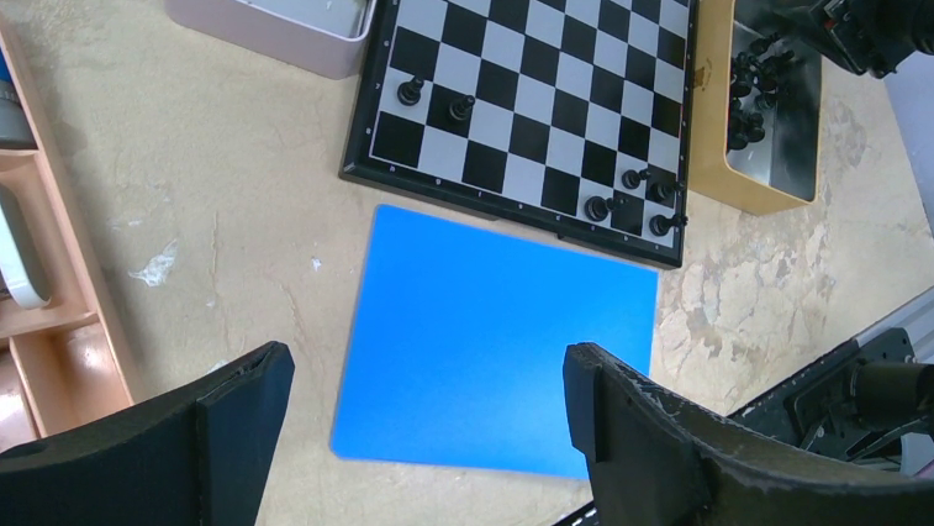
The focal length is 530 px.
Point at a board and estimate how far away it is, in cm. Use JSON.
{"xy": [557, 40], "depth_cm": 40.5}
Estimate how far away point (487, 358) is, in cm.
36.2
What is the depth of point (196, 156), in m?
0.309
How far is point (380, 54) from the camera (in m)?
0.346
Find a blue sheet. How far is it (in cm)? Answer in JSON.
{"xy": [481, 299], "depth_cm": 36.6}
